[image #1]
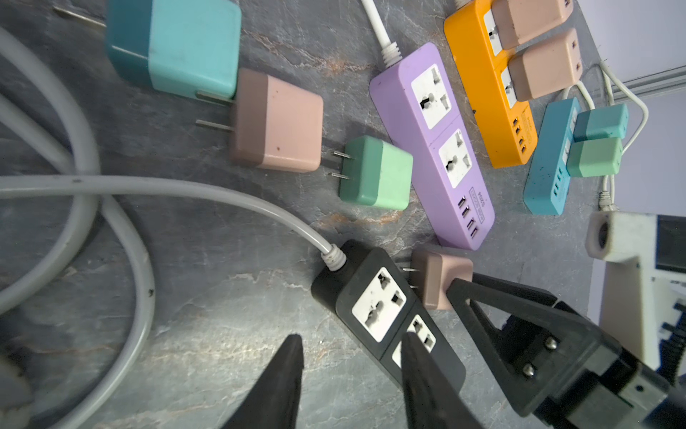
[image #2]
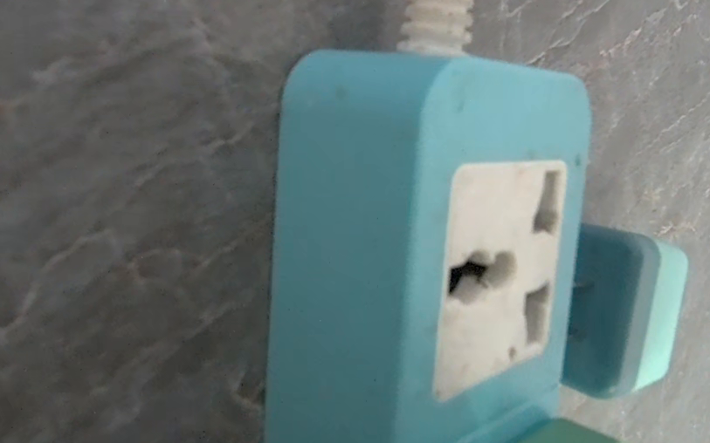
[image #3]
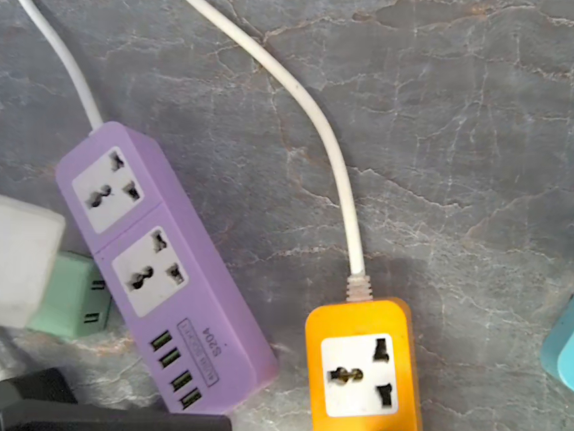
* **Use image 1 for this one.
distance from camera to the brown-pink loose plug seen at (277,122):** 121 millimetres
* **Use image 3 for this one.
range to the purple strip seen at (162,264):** 244 millimetres
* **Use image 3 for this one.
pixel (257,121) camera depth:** 272 millimetres
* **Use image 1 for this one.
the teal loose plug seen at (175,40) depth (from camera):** 97 millimetres
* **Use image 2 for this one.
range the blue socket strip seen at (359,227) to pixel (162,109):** 32 millimetres
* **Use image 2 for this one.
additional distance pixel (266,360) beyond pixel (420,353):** 23 millimetres
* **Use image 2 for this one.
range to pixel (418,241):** 78 millimetres
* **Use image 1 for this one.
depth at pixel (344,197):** 165 millimetres
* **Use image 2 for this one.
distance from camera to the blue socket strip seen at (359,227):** 82 millimetres
